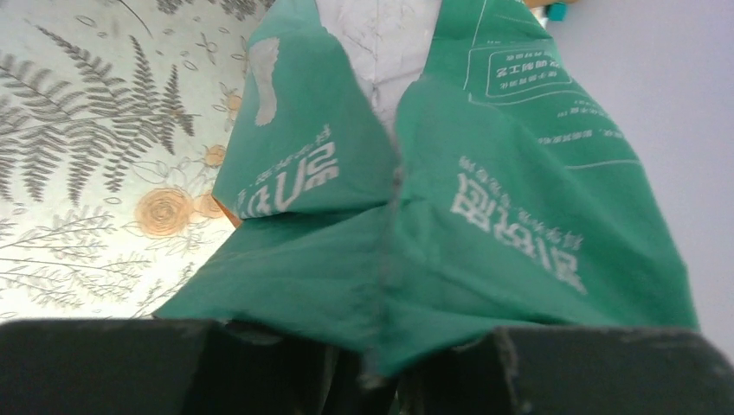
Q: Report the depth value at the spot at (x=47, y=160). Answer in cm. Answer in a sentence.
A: Relative to the camera, the spot at (x=47, y=160) sits at a depth of 21.7 cm.
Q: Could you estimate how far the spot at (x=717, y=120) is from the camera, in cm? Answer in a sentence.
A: The spot at (x=717, y=120) has a depth from the camera of 56.0 cm.
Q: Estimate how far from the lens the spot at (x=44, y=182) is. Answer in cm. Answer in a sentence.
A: The camera sees the spot at (x=44, y=182) at a depth of 21.9 cm.
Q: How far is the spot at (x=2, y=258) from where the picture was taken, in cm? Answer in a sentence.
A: From the viewpoint of this photo, the spot at (x=2, y=258) is 21.7 cm away.
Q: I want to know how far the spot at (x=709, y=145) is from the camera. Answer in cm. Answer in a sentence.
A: The spot at (x=709, y=145) has a depth from the camera of 57.1 cm.
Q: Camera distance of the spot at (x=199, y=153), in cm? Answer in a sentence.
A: The spot at (x=199, y=153) has a depth from the camera of 28.2 cm.
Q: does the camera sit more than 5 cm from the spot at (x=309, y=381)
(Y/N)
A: Y.
